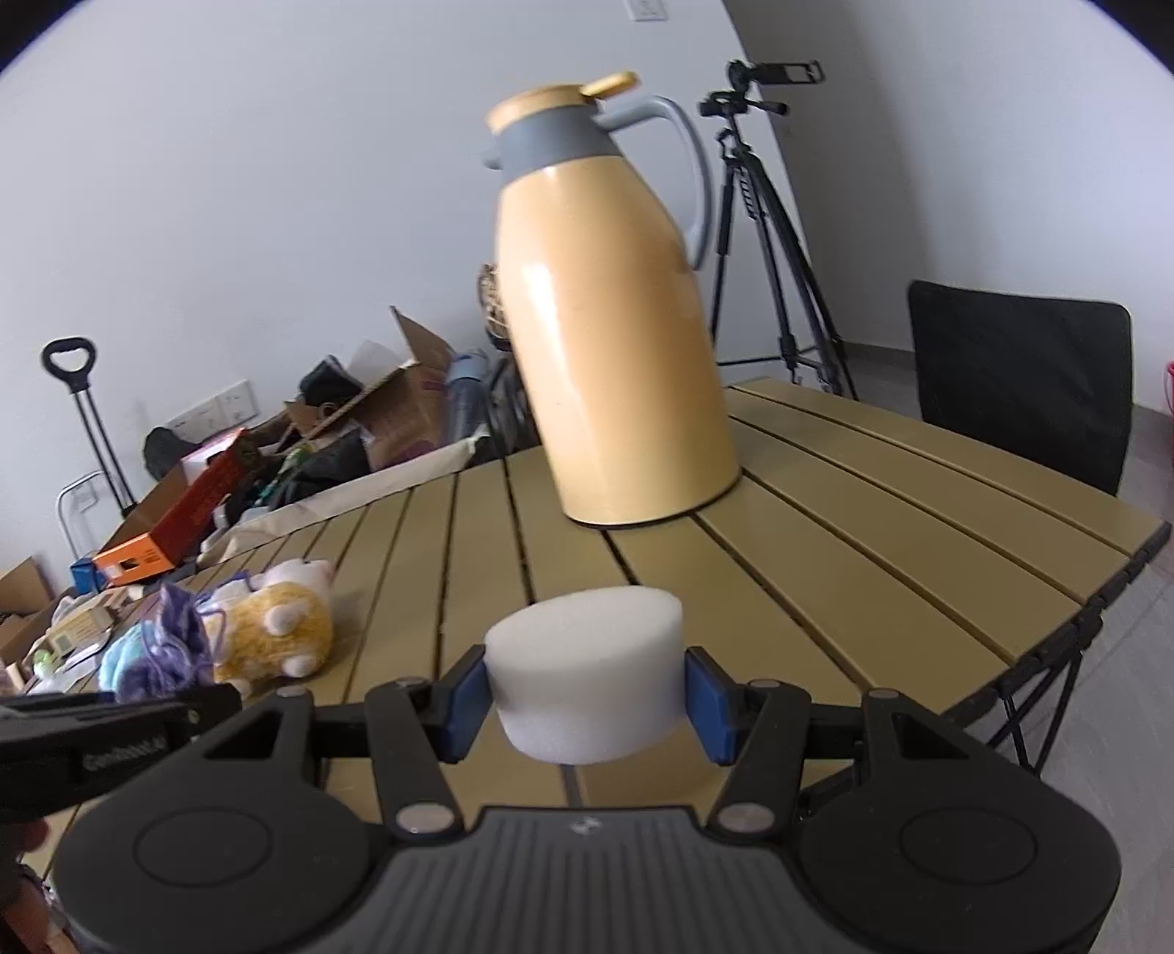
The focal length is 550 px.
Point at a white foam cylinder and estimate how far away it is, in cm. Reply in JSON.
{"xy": [588, 679], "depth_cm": 11.4}
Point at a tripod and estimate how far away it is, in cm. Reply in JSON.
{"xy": [771, 235], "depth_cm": 93.4}
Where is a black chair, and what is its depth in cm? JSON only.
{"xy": [1021, 382], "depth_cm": 39.5}
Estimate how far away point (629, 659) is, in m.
0.12
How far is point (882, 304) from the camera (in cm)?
213.5
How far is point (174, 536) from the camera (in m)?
0.67
